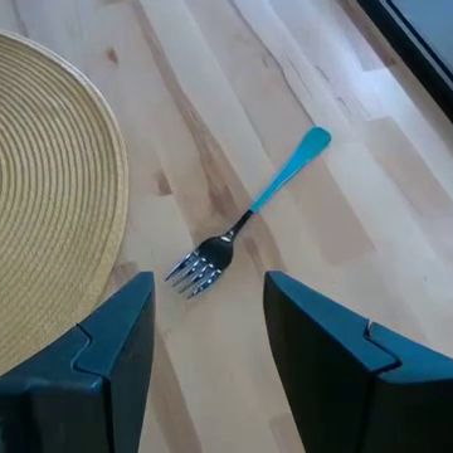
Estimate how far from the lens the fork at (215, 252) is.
29.8 cm.

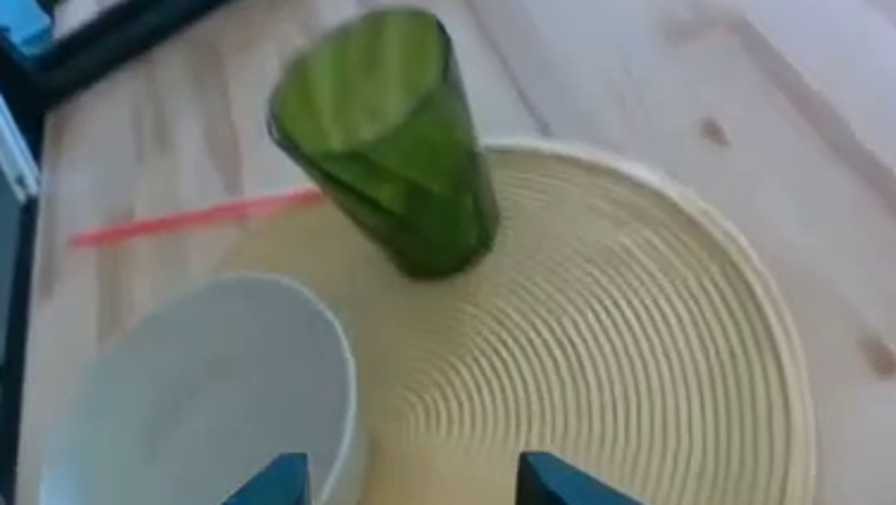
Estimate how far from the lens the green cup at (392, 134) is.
31.7 cm.

